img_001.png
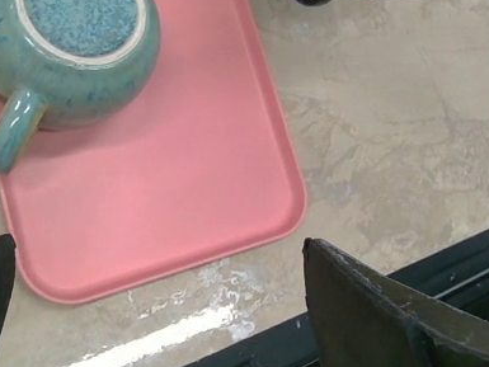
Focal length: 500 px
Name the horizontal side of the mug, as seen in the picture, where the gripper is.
right
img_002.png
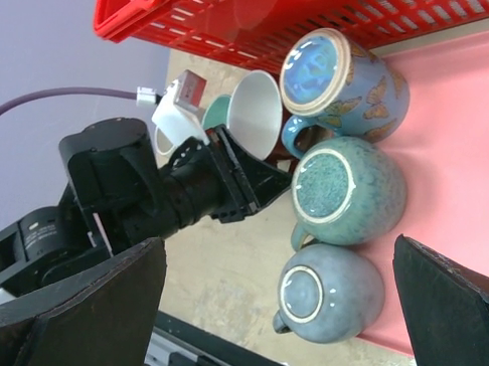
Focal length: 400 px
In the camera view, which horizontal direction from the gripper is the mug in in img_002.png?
right
